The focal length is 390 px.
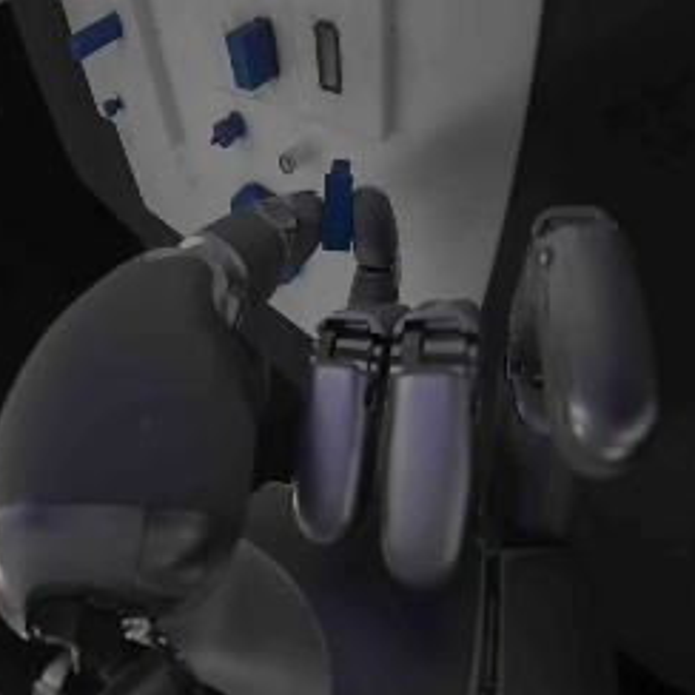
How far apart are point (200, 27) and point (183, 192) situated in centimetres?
17.2

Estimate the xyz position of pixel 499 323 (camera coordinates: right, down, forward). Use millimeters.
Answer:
(71, -7, 176)

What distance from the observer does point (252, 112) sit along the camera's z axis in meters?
0.19

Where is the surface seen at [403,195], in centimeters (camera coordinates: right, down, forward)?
(2.5, -5.3, 16.5)

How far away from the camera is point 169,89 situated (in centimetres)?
22.8

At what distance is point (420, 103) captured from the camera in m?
0.13

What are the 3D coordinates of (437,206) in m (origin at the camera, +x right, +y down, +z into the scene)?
(0.038, -0.046, 0.156)

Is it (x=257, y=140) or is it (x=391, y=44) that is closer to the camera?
(x=391, y=44)

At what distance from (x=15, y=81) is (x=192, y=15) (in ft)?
5.13

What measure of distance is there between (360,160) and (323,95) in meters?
0.03

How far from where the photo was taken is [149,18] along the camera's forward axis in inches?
7.53

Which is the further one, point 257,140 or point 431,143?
point 257,140

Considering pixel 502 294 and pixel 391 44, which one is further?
pixel 502 294

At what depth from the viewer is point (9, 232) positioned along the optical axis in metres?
1.09

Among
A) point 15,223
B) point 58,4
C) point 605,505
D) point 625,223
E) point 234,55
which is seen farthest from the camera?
point 15,223

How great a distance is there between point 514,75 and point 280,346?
1.012 ft

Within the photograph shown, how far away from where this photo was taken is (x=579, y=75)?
96 millimetres

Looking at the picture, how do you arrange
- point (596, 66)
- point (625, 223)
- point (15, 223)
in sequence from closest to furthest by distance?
point (596, 66) < point (625, 223) < point (15, 223)

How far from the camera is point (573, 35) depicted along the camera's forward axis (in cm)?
9.0

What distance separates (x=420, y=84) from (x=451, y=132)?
18 mm

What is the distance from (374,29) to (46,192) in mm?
1684

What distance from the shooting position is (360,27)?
0.383 feet

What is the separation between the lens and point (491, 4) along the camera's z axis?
0.312 feet
